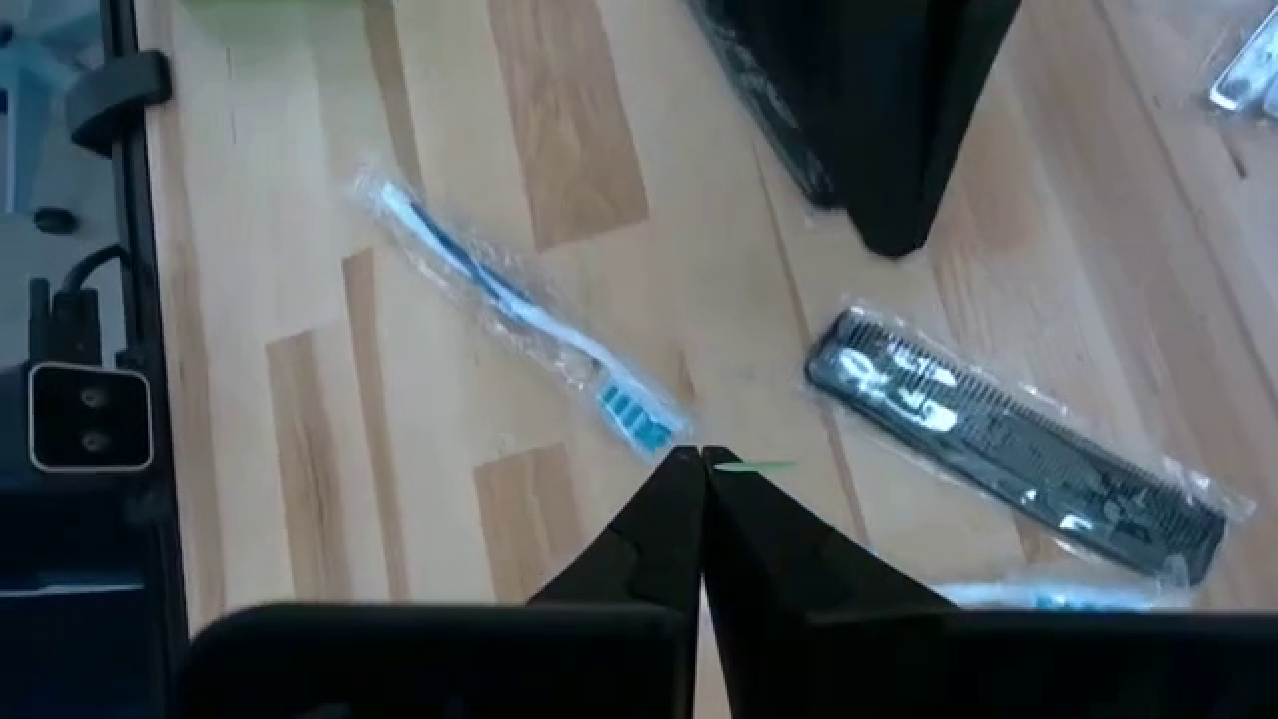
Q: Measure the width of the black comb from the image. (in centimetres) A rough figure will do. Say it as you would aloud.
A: Three centimetres
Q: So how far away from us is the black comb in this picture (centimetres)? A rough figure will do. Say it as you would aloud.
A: Twenty centimetres
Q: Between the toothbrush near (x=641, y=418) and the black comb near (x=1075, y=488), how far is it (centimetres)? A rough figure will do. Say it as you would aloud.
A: Fourteen centimetres
